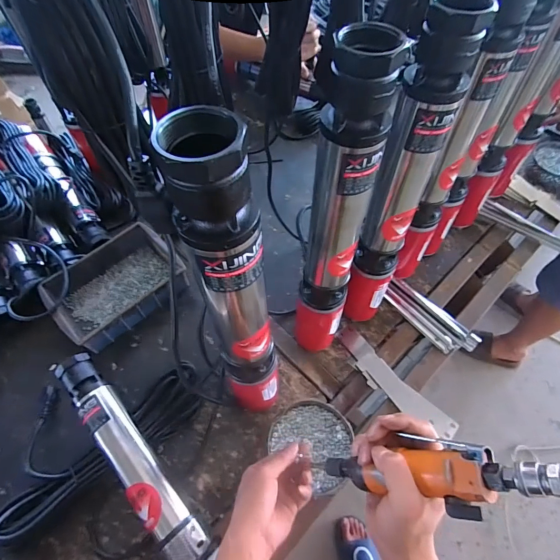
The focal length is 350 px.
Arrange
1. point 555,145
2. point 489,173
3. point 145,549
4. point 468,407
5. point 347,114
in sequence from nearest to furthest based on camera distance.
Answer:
1. point 347,114
2. point 145,549
3. point 489,173
4. point 555,145
5. point 468,407

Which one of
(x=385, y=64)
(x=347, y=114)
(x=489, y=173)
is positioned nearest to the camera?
(x=385, y=64)

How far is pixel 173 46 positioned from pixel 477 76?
1.693 feet

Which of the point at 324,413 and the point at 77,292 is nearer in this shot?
the point at 324,413

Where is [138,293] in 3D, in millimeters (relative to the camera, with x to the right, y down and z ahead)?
(-305, 30, 764)

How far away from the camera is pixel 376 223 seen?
51.7 centimetres

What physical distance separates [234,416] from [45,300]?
42.0 cm

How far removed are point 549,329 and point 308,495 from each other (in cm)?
131.4

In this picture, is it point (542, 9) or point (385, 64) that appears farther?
point (542, 9)

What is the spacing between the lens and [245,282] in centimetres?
29.4

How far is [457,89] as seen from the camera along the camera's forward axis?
13.42 inches

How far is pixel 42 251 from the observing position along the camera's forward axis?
76.4 centimetres

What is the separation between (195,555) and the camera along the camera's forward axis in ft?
1.528

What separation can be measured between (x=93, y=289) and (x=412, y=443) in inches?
27.26

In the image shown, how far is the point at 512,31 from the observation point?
39.2 centimetres

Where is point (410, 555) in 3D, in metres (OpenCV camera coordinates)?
(0.111, 0.235, 0.302)

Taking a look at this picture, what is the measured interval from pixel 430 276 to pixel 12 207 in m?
0.941

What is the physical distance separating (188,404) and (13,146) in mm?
799

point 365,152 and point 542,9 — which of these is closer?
point 365,152

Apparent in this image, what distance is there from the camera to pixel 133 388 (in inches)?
25.88

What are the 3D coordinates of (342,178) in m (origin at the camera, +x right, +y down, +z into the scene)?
(0.060, -0.096, 0.336)

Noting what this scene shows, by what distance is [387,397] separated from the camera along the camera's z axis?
0.639 metres

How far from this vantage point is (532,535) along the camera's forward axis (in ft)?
4.147
